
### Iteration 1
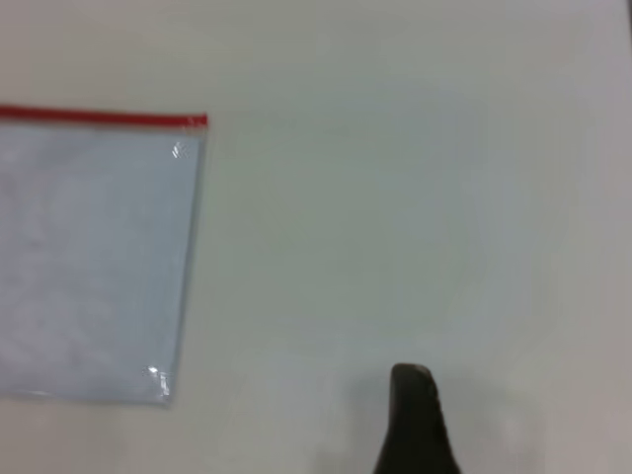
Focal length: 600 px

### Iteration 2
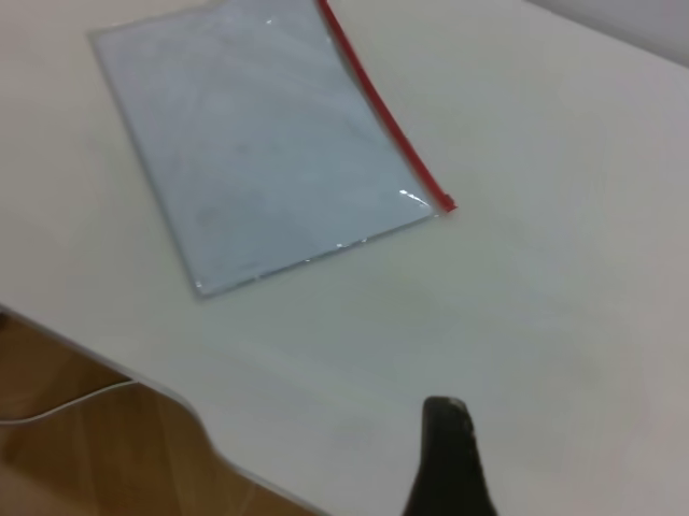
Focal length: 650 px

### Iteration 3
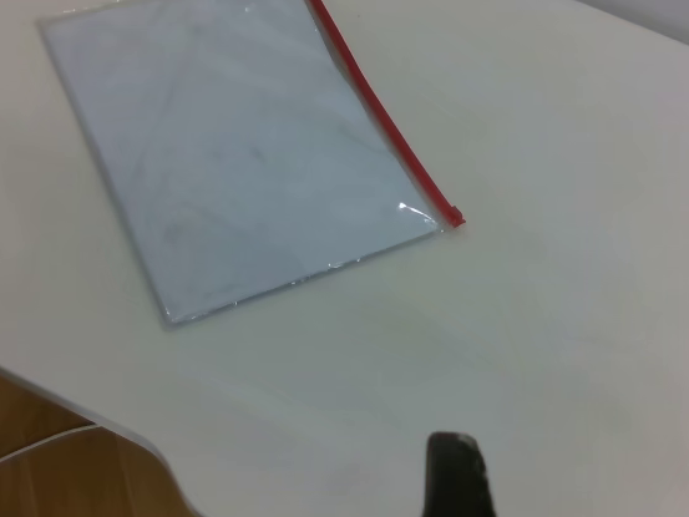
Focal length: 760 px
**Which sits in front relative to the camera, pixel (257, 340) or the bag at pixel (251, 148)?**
pixel (257, 340)

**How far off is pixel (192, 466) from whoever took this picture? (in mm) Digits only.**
457

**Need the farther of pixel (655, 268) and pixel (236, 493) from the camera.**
pixel (655, 268)

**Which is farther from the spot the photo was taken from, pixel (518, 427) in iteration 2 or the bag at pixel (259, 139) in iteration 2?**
bag at pixel (259, 139) in iteration 2

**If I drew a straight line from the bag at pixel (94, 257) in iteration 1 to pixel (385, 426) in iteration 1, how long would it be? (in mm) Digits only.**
256

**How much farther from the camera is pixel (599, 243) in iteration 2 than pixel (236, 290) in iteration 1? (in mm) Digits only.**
114

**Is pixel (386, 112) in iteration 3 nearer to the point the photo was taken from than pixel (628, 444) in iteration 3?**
No

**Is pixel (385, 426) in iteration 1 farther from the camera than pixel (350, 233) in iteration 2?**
No

